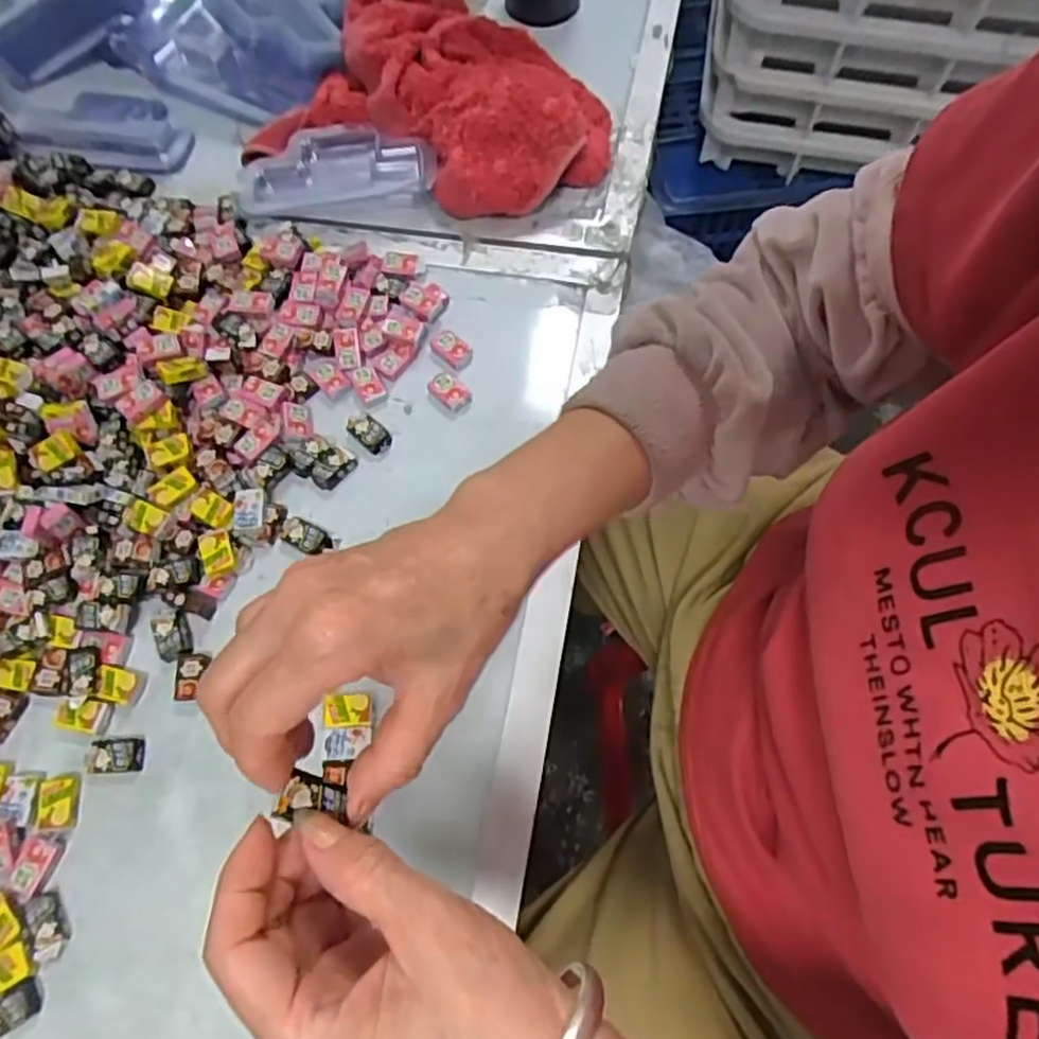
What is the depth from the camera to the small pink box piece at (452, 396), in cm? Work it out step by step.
Opposite edges: (433, 377), (465, 408)
Real size across the view ≈ 2.9 cm
Apparent size = sqrt((465 - 433)^2 + (408 - 377)^2) = 45 px
Focal length ≈ 740 px
Depth = focal length * real size / apparent size = 740 * 2.9 / 45 = 47.7 cm
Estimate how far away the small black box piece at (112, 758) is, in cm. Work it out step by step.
Opposite edges: (86, 756), (145, 754)
Real size across the view ≈ 3.1 cm
Apparent size = sqrt((145 - 86)^2 + (756 - 754)^2) = 59 px
Depth = focal length * real size / apparent size = 740 * 3.1 / 59 = 38.9 cm
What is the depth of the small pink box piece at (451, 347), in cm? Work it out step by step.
Opposite edges: (432, 334), (469, 364)
Real size across the view ≈ 3.1 cm
Apparent size = sqrt((469 - 432)^2 + (364 - 334)^2) = 48 px
Depth = focal length * real size / apparent size = 740 * 3.1 / 48 = 47.8 cm
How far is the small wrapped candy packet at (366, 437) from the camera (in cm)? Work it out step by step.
Opposite edges: (351, 417), (386, 450)
Real size across the view ≈ 3.1 cm
Apparent size = sqrt((386 - 351)^2 + (450 - 417)^2) = 48 px
Depth = focal length * real size / apparent size = 740 * 3.1 / 48 = 47.8 cm
